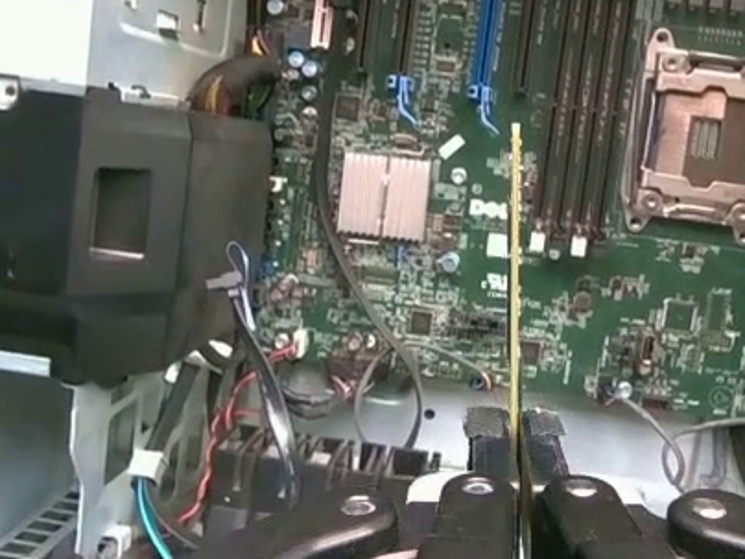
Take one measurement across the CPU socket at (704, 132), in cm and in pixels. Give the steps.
Real size ≈ 8.4 cm
Edges: (692, 221), (716, 54)
Apparent size = √((716 - 692)² + (221 - 54)²) = 169 px
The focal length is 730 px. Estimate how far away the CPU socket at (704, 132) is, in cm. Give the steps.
Depth = focal length · real size / apparent size = 730 · 8.4 / 169 = 36.3 cm
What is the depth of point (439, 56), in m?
0.371
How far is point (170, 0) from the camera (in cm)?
28.7
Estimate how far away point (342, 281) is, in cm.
38.3
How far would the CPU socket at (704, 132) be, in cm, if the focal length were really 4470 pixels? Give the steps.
Depth = focal length · real size / apparent size = 4470 · 8.4 / 169 = 222.2 cm
